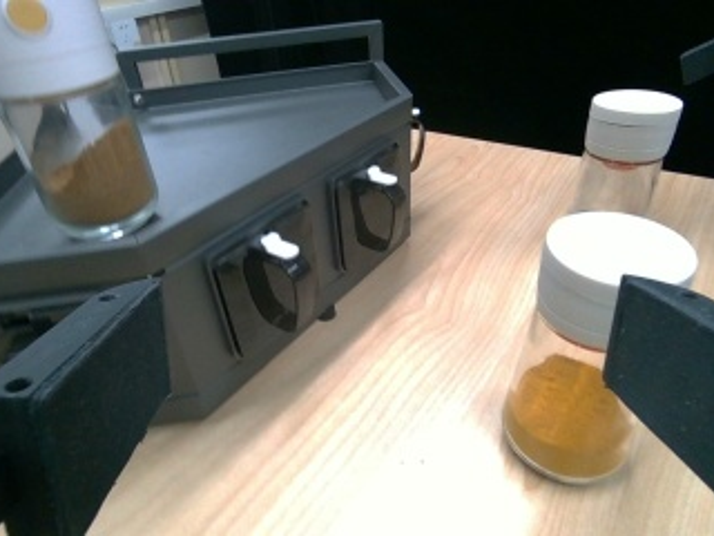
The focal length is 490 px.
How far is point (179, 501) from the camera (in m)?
0.266
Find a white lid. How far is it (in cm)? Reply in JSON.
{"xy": [601, 244], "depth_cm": 21.6}
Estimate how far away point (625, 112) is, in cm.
34.2
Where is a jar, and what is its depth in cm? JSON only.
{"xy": [570, 425], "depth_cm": 24.1}
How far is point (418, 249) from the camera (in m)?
0.473
